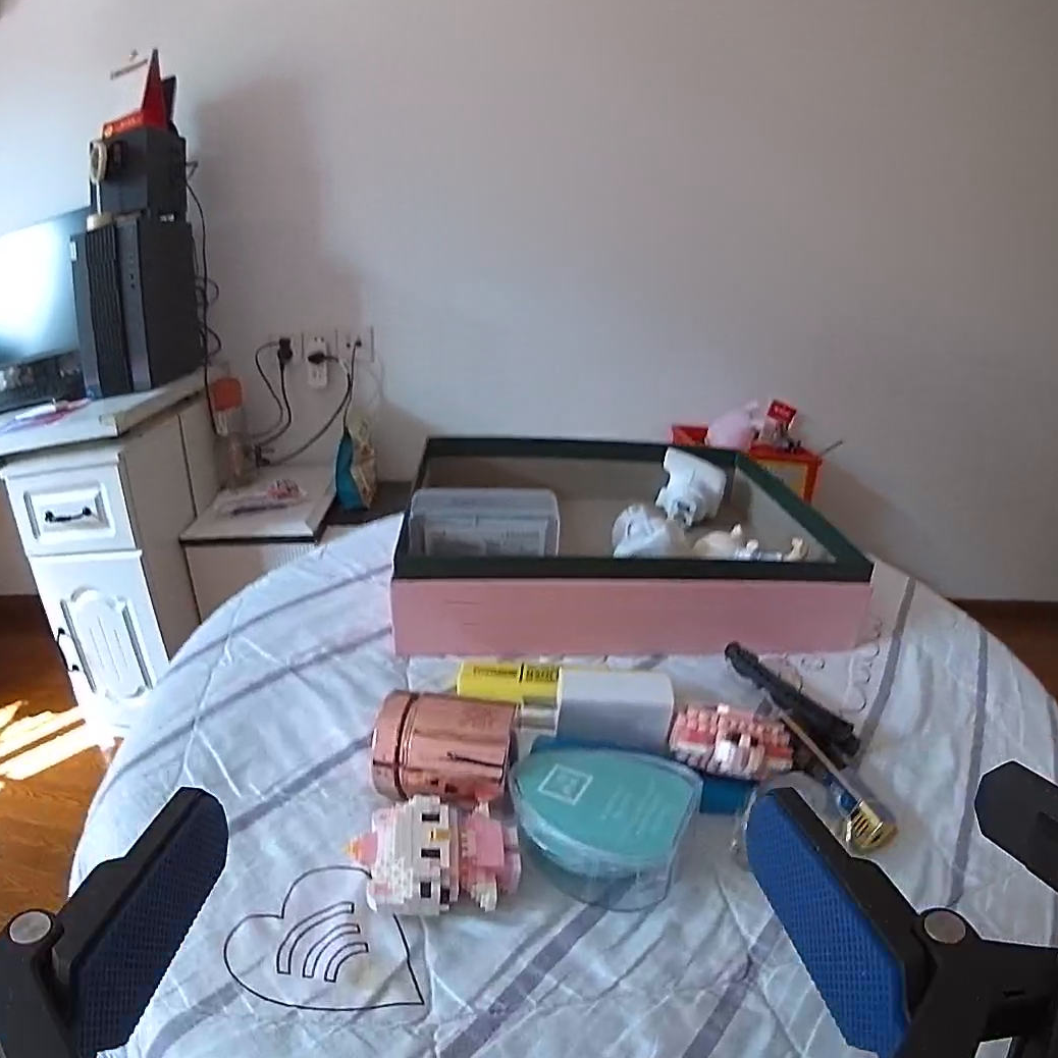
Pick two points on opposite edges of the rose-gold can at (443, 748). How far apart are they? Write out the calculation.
Actual size ~ 5.3 cm
Edges: (372, 742), (512, 755)
Size in pixels = sqrt((512 - 372)**2 + (755 - 742)**2) = 141 px
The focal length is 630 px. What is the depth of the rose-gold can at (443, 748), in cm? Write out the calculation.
Depth = focal length * actual size / size in pixels = 630 * 5.3 / 141 = 23.7 cm
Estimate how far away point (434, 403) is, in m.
1.43
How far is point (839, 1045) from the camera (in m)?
0.14
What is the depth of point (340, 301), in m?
1.30
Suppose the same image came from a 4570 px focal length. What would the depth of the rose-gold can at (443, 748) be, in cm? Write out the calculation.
Depth = focal length * actual size / size in pixels = 4570 * 5.3 / 141 = 171.8 cm
